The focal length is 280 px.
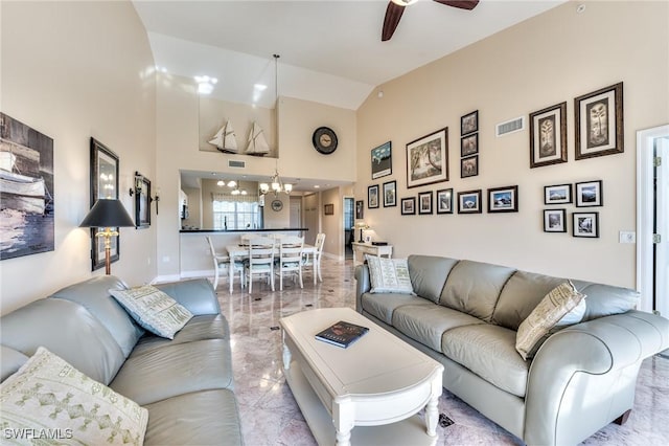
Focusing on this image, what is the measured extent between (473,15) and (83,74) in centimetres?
445

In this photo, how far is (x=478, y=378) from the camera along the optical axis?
64.9 inches

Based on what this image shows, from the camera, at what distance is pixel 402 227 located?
18.9ft

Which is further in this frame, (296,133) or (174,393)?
(296,133)

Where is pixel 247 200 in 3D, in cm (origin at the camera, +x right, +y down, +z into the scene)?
(-308, -79, 978)

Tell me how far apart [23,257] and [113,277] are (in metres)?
0.48

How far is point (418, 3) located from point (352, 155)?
3.89 metres

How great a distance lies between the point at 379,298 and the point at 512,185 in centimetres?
252

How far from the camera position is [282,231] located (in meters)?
6.59

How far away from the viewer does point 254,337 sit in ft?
9.45

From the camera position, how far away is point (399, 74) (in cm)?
563

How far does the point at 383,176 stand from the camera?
6359 millimetres

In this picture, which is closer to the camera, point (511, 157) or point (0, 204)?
point (0, 204)

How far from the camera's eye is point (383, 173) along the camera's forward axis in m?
6.32

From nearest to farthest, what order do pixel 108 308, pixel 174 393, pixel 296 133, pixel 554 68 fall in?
pixel 174 393
pixel 108 308
pixel 554 68
pixel 296 133

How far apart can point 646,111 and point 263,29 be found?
190 inches

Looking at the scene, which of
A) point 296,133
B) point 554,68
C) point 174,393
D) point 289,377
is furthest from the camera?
point 296,133

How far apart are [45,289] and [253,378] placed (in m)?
1.52

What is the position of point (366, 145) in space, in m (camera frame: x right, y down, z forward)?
(0.79, -1.94, 6.91)

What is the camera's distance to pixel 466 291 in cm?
240

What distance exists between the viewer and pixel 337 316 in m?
2.19

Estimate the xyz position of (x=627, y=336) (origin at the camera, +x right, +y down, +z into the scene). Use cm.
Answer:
(138, 53, 130)

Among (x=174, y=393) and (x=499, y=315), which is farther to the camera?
(x=499, y=315)
